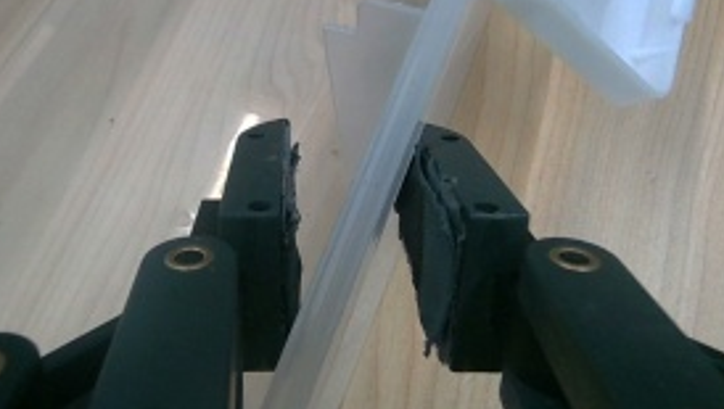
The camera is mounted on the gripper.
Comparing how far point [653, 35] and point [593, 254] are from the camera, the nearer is point [593, 254].
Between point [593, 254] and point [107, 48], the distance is 8.2 inches.
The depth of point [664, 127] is 7.8 inches.
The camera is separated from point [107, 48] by 8.7 inches.
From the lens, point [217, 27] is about 8.8 inches away.
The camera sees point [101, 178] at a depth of 7.8 inches.
